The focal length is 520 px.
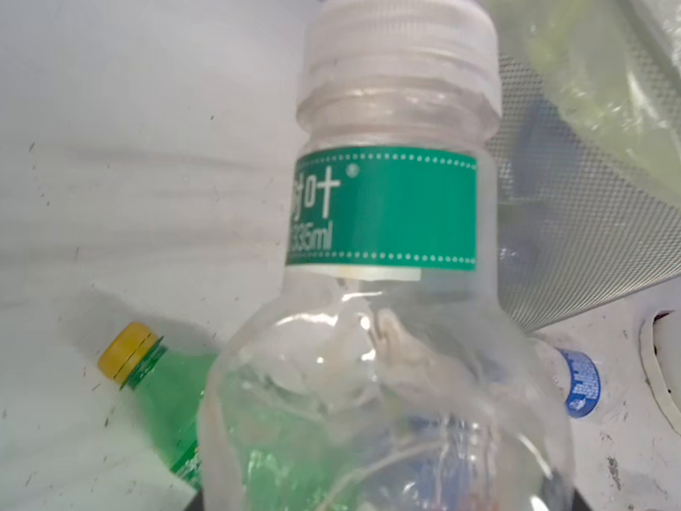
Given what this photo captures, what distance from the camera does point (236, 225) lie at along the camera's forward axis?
407 millimetres

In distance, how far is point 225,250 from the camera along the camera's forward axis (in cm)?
39.4

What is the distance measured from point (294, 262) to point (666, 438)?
2.111ft

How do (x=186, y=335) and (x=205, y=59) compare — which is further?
(x=205, y=59)

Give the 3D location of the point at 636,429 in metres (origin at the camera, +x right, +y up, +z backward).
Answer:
(0.322, -0.175, -0.556)

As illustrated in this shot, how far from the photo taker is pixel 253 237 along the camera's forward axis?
1.343ft

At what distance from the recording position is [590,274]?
1.044 feet

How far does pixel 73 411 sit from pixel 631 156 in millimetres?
317

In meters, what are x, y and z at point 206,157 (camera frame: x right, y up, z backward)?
(-0.103, 0.073, -0.417)

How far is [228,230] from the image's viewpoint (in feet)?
1.316

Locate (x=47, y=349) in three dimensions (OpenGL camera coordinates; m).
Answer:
(-0.162, -0.047, -0.315)

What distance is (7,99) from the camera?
358 mm

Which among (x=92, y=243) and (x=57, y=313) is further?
(x=92, y=243)

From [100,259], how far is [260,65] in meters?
0.229

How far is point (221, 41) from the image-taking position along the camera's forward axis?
18.62 inches

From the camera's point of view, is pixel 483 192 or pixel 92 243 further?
pixel 92 243

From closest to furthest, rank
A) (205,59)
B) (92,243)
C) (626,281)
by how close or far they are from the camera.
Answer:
(626,281) → (92,243) → (205,59)

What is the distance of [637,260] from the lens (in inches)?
11.62

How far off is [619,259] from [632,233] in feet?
0.079

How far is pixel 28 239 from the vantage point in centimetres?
33.2

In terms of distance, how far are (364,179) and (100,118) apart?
1.164 ft

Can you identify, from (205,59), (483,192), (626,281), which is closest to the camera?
(483,192)

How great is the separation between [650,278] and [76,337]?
34.8 cm
